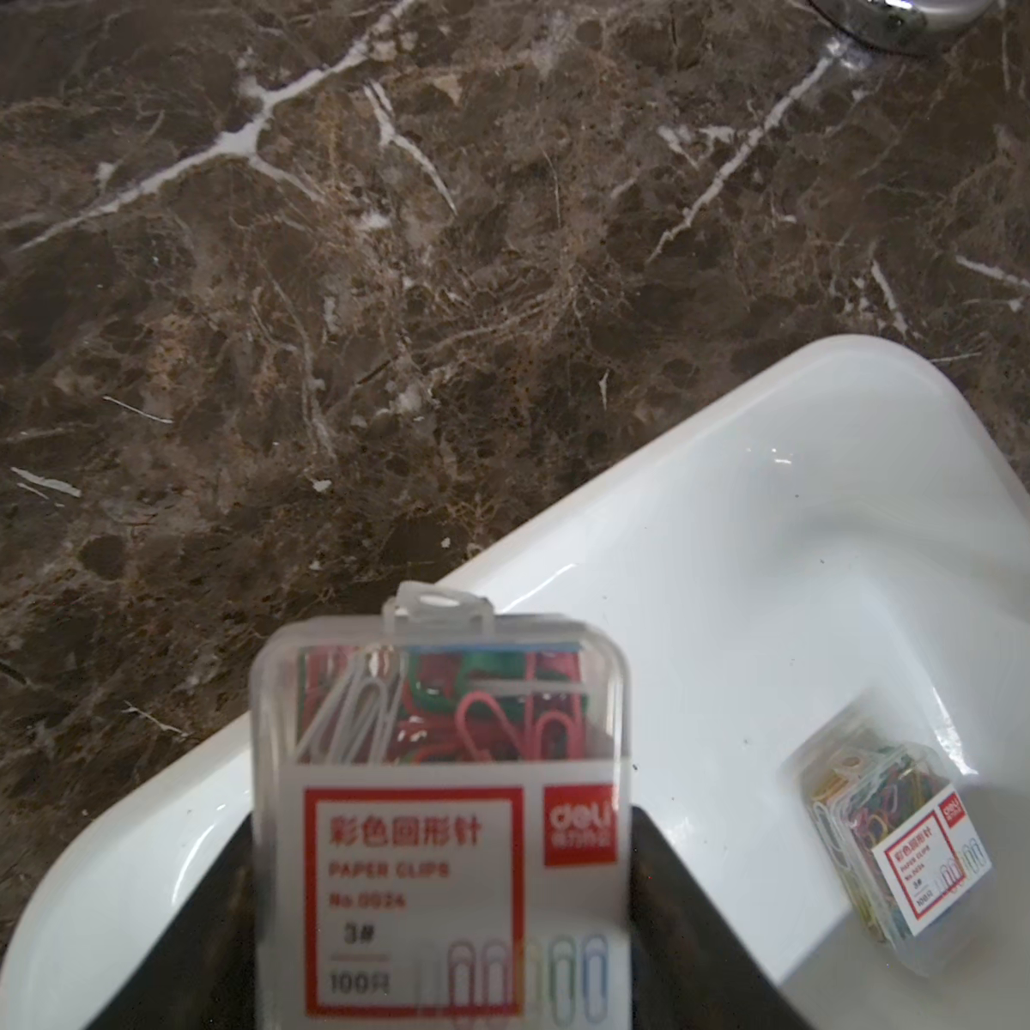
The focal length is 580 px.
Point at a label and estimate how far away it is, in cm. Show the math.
Location: (931, 856)
Edge pixels: (902, 824), (961, 895)
Apparent span = √((961 − 902)² + (895 − 824)²) = 92 px
Actual span ≈ 3.6 cm
Distance = focal length × actual span / apparent span = 580 × 3.6 / 92 = 22.7 cm
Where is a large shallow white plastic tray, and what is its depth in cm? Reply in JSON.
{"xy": [817, 548], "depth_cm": 27.0}
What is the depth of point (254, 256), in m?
0.25
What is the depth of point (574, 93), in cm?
29.2
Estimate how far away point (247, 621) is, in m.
0.23
